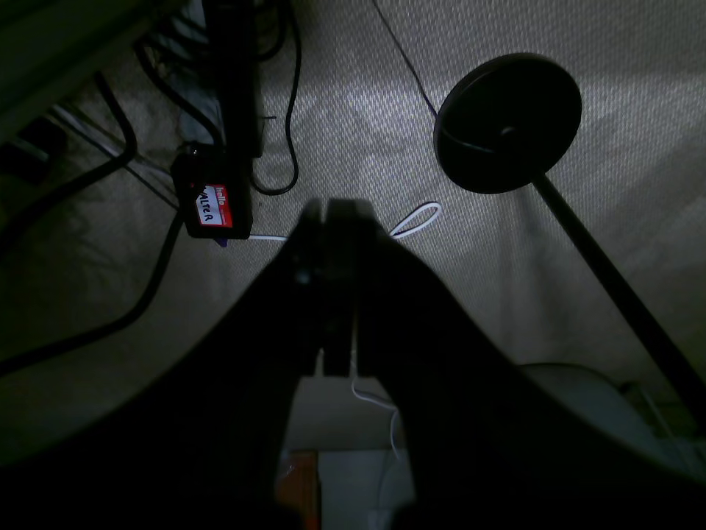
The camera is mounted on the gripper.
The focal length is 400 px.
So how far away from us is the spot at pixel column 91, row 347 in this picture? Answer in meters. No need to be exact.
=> The spot at pixel column 91, row 347 sits about 0.90 m away.
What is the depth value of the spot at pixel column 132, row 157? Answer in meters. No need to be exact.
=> 0.63 m or so.
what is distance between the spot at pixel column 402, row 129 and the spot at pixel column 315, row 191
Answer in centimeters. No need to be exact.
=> It's about 18 cm.
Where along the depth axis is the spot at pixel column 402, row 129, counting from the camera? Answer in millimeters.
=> Somewhere near 632 mm.
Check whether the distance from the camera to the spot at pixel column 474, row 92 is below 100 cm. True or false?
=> true
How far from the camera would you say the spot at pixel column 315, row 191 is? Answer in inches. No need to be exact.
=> The depth is 27 in.
